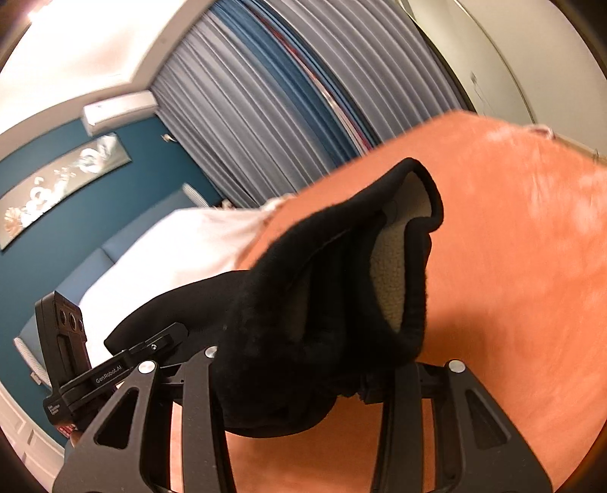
Question: I need the actual distance from pixel (348, 154) to pixel (191, 418), not the on-screen one.
(A) 3.2 metres
(B) 1.2 metres
(C) 1.9 metres
(D) 0.7 metres
Answer: C

Question: If I'm looking through this camera, how far away is pixel (341, 123)?
(A) 0.5 metres
(B) 1.1 metres
(C) 0.8 metres
(D) 1.6 metres
Answer: D

Question: depth from camera for pixel (133, 189)
(A) 0.5 metres
(B) 1.6 metres
(C) 0.3 metres
(D) 0.9 metres
Answer: B

Question: Does pixel (191, 418) appear deeper in the image than pixel (276, 113)?
(A) Yes
(B) No
Answer: B

Question: what depth is pixel (348, 154) at
(A) 1.2 metres
(B) 1.8 metres
(C) 2.5 metres
Answer: B

Question: Which one's further back, pixel (395, 91) or pixel (387, 370)?
(A) pixel (387, 370)
(B) pixel (395, 91)
Answer: B

